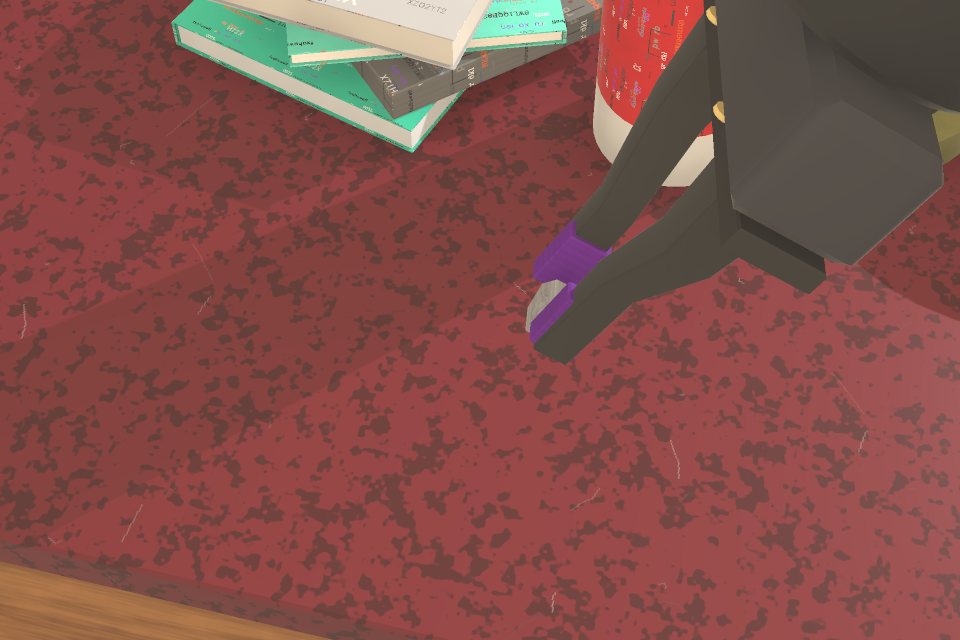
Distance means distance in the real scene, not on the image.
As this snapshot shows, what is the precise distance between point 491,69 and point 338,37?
87 millimetres

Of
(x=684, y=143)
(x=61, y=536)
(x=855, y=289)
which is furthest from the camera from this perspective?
(x=855, y=289)

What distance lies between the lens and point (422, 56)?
843 mm

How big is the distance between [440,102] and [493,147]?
0.04 m

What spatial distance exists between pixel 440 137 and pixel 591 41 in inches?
4.58

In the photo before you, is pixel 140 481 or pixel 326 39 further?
pixel 326 39

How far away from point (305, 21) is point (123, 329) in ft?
0.65

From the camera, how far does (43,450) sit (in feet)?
2.49

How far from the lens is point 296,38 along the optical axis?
0.85m

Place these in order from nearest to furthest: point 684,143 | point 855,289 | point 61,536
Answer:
point 684,143 → point 61,536 → point 855,289

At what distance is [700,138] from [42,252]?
1.167 ft

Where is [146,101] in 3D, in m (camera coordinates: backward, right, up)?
(-0.893, -0.192, 0.126)

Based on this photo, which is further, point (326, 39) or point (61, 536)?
point (326, 39)

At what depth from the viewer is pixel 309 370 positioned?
78.6cm

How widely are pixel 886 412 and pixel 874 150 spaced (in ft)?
1.71

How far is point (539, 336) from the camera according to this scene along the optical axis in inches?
14.28

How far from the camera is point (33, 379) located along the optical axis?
0.78 m

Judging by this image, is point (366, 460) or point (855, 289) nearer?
point (366, 460)

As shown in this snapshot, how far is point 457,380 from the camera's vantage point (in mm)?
782

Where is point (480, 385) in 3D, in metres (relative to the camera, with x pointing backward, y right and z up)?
(-0.781, 0.000, -0.033)

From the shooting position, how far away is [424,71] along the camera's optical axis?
2.797ft

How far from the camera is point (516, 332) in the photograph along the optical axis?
2.622 ft

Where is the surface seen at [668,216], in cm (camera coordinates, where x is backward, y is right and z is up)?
(-32.5, 3.9, 2.2)
